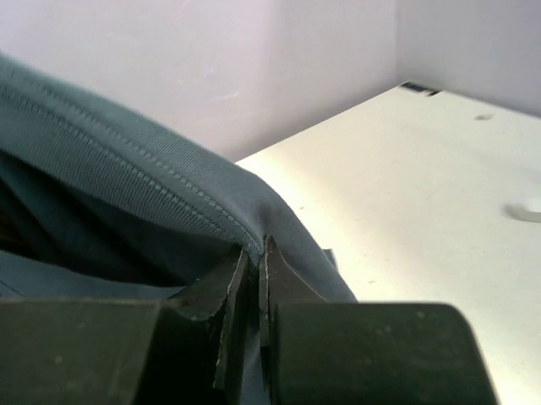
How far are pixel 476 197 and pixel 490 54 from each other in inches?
14.05

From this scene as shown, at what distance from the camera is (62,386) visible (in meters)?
0.03

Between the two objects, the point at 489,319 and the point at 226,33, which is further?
the point at 226,33

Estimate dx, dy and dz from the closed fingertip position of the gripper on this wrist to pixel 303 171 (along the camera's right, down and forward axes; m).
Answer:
(0.075, -0.092, 0.545)

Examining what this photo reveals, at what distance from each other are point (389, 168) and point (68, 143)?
0.60m

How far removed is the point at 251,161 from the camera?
2.545 ft

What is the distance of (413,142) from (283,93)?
1.050 ft

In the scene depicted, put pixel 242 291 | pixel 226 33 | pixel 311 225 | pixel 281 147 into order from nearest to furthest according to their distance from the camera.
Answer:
1. pixel 242 291
2. pixel 311 225
3. pixel 226 33
4. pixel 281 147

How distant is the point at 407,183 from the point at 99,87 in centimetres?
59.7

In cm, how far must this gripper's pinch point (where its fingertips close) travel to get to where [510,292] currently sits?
39.7

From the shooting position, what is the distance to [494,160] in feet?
1.90

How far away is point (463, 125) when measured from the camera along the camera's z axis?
0.68 m

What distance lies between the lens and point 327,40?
2.540 feet

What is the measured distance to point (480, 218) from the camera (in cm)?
49.3

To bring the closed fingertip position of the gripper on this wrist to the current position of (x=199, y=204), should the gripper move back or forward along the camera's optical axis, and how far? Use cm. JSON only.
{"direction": "back", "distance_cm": 2.9}

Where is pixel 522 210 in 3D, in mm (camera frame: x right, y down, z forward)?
(357, 4, 464)

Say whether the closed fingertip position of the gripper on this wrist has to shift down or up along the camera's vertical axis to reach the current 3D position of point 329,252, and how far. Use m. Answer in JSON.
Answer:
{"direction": "down", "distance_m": 0.053}

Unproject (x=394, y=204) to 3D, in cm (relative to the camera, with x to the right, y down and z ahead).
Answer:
(20.8, -0.5, 55.7)

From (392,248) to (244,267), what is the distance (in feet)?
1.40

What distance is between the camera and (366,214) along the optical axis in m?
0.56

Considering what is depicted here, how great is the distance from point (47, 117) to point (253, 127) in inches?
27.99

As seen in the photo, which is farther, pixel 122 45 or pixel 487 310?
pixel 122 45

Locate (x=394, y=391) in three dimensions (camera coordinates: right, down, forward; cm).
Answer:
(1.1, 1.7, 2.9)

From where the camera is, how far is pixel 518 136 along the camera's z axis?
612 mm

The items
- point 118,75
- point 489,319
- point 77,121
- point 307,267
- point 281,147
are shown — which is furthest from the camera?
point 281,147

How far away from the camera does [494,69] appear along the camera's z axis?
0.68m

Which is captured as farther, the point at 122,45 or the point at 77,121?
the point at 122,45
